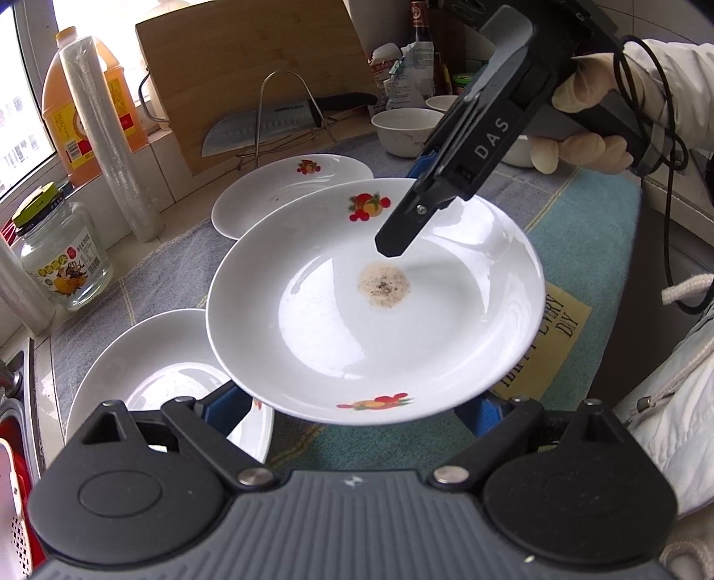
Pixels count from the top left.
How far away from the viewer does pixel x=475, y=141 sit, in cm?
about 12.1cm
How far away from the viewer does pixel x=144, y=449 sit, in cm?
about 6.0cm
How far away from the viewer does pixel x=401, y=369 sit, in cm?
about 14.8cm
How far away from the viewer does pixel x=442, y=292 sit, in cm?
about 17.9cm
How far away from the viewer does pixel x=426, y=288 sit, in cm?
about 18.3cm
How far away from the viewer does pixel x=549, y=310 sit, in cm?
about 23.3cm
